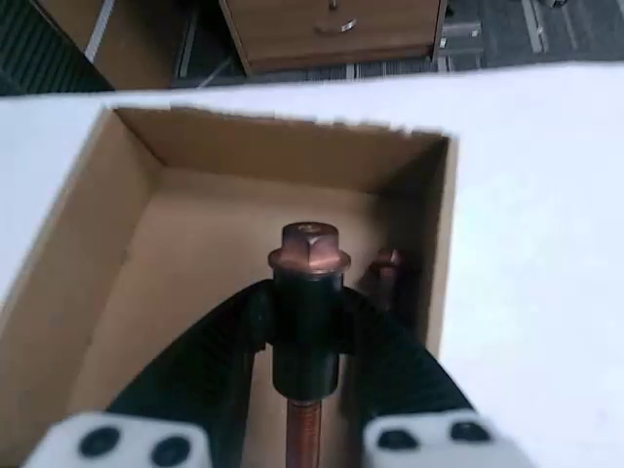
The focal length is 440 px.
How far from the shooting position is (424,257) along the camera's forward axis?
17.5 cm

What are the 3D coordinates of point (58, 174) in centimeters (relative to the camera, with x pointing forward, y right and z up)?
(25.4, -15.1, 3.5)

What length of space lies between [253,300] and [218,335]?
0.056ft

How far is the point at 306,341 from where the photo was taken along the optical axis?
124mm

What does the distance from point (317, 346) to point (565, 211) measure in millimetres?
143

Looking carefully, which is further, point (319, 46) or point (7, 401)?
point (319, 46)

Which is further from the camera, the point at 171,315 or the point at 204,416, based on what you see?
the point at 171,315

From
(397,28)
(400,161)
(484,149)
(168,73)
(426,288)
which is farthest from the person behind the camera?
(168,73)

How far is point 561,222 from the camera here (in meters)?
0.20

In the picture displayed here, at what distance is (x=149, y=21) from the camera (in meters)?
1.23

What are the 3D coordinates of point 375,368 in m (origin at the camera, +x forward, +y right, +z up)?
(0.097, 0.012, -0.030)

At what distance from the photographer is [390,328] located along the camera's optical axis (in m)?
0.12

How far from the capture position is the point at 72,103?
0.28 m

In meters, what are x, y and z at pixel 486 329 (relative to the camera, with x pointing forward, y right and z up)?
(0.184, 0.069, -0.040)

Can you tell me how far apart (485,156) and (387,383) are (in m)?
0.16

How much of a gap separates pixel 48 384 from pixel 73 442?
135 mm

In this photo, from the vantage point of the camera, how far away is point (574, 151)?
0.21 meters

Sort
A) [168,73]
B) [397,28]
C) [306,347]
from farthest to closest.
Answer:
[168,73], [397,28], [306,347]

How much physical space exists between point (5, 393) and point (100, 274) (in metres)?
0.06

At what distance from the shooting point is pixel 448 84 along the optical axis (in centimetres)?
24.1

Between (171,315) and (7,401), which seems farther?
(171,315)

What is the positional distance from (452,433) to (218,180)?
0.605ft

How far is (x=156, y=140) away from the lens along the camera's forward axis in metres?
0.22
